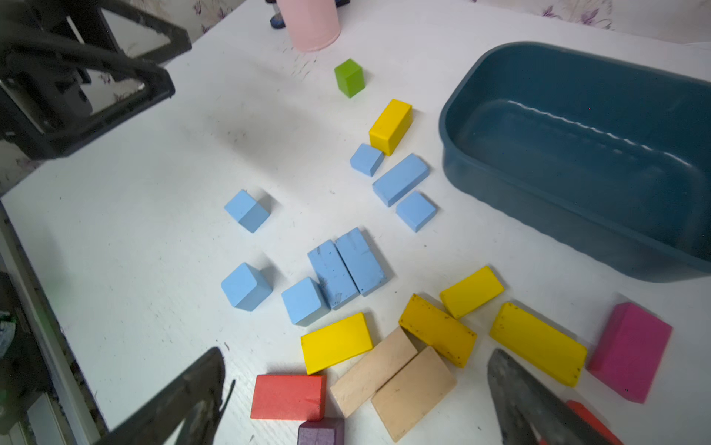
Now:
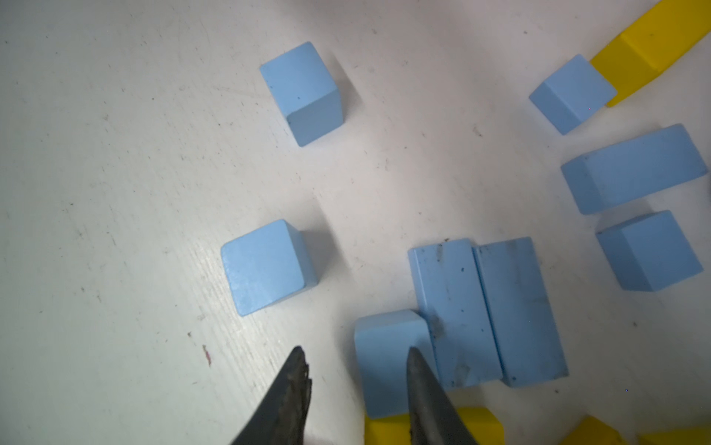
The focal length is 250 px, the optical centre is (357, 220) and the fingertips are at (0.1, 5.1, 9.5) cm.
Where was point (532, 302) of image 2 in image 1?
[363, 253]
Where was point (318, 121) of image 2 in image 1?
[255, 218]
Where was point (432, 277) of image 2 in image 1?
[317, 262]
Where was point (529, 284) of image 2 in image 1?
[360, 246]
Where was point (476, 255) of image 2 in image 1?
[335, 244]
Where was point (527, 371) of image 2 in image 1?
[367, 283]
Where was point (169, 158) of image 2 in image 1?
[193, 264]
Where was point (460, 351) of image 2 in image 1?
[335, 288]
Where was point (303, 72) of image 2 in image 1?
[242, 201]
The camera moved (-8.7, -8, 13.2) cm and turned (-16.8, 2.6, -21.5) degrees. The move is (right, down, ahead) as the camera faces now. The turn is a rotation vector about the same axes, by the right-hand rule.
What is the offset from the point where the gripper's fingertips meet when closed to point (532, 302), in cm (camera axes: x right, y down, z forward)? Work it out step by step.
Same point in image 1: (363, 253)
Lens distortion: small
Without the rotation = (363, 253) rotated by (16.8, -2.6, 21.5) degrees = (353, 179)
Shift in x = 353 - 532 = -179 px
Pixels from centre = 353 - 357 = -4 px
Depth = (focal length * move right - pixels from centre * move ahead) / shift = (250 * (-8.7) - (-4) * 13.2) / (-179) = (-2175 - (-52.8)) / (-179) = -2122.2 / (-179) = 11.9 cm
Right of the camera ≈ 8.3 cm
Down from the camera ≈ 3.6 cm
Offset = (right, down, depth) - fingertips = (8.3, 3.6, 11.9) - (0.1, 5.1, 9.5) = (8.2, -1.5, 2.4) cm
Between the fingers? no
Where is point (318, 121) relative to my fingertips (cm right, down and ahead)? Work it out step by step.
Same point in image 1: (255, 218)
Lens distortion: small
Without the rotation = (255, 218) rotated by (16.8, -2.6, 21.5) degrees = (257, 99)
Shift in x = 257 - 318 = -61 px
Pixels from centre = 257 - 357 = -100 px
Depth = (focal length * move right - pixels from centre * move ahead) / shift = (250 * (-8.7) - (-100) * 13.2) / (-61) = (-2175 - (-1320)) / (-61) = -855 / (-61) = 14.0 cm
Right of the camera ≈ -2.2 cm
Down from the camera ≈ -5.2 cm
Offset = (right, down, depth) - fingertips = (-2.2, -5.2, 14.0) - (0.1, 5.1, 9.5) = (-2.3, -10.3, 4.5) cm
Between the fingers? no
